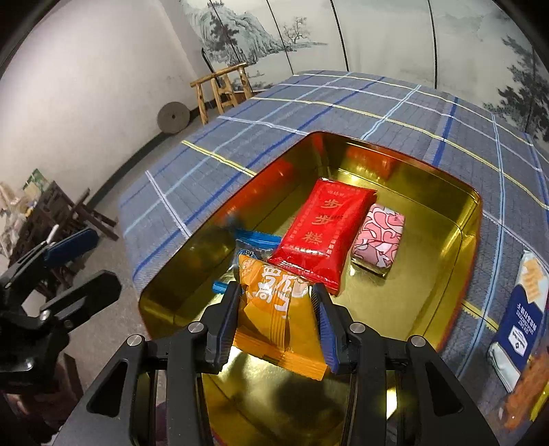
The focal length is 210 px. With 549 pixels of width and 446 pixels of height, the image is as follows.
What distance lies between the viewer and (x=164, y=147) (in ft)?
7.802

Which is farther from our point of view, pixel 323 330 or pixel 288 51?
pixel 288 51

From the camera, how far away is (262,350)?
98 mm

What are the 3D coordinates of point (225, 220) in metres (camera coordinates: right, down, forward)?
(-0.042, -0.011, 0.174)

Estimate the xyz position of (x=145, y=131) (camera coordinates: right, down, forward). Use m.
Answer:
(-1.806, -1.407, 2.302)

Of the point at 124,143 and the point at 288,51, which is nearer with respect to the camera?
the point at 288,51

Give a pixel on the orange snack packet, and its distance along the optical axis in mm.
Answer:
(275,318), 97 mm

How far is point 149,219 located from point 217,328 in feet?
0.894

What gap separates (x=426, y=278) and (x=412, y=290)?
1.6 cm

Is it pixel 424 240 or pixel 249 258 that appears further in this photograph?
pixel 424 240

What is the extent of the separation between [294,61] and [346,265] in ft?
4.922

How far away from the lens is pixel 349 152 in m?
0.191

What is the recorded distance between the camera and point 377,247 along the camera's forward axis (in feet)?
0.448

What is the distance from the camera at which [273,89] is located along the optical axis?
1.613ft

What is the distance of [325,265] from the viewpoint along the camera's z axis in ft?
0.499

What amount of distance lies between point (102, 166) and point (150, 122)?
91.4cm

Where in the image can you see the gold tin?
[470,219]

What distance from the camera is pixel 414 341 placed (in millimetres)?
63

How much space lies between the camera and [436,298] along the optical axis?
121 mm
